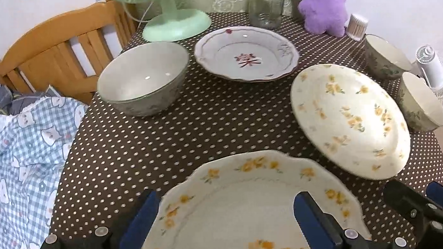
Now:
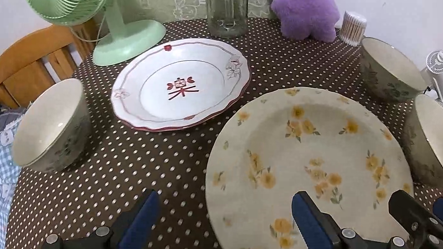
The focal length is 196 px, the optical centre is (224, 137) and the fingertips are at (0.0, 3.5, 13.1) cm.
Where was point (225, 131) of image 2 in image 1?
[296, 84]
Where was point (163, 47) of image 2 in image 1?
[225, 30]
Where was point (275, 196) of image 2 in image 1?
[327, 124]
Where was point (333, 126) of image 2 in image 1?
[352, 88]
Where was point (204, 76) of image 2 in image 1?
[261, 53]
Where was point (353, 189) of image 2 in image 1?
[369, 125]
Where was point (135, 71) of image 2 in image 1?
[207, 45]
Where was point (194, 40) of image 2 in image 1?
[248, 28]
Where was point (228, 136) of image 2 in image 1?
[299, 86]
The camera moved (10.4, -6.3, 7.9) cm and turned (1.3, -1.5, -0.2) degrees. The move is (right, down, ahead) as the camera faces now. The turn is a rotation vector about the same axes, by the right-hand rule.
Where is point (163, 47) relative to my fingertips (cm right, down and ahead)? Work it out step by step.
Match in image 1: (225, 30)
Lens distortion: too large to triangulate
Depth ≈ 26.6 cm
Right of the camera ≈ -9.3 cm
Down from the camera ≈ -13.8 cm
Offset = (right, down, depth) - fingertips = (-9.3, -13.8, 26.6) - (0.0, 3.5, 13.1) = (-9.3, -17.3, 13.5) cm
Between the fingers? no
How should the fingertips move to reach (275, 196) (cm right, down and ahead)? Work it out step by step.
Match in image 1: (327, 124)
Lens distortion: too large to triangulate
Depth ≈ 15.9 cm
Right of the camera ≈ 4.4 cm
Down from the camera ≈ 5.0 cm
Offset = (right, down, depth) - fingertips = (4.4, 5.0, 15.9) - (0.0, 3.5, 13.1) = (4.4, 1.5, 2.8) cm
Between the fingers? no
